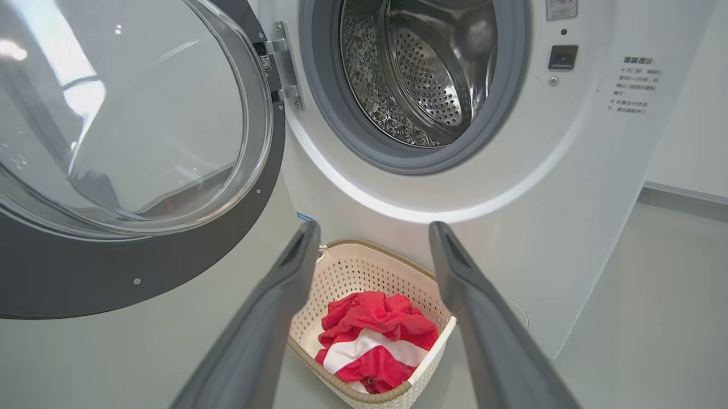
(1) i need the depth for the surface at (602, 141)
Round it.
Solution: Depth: 25 centimeters.
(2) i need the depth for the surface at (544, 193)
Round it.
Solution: Depth: 31 centimeters.
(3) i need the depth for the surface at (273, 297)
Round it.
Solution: Depth: 8 centimeters.
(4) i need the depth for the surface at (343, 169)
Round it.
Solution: Depth: 51 centimeters.
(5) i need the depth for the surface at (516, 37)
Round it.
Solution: Depth: 26 centimeters.
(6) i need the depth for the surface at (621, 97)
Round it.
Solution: Depth: 23 centimeters.
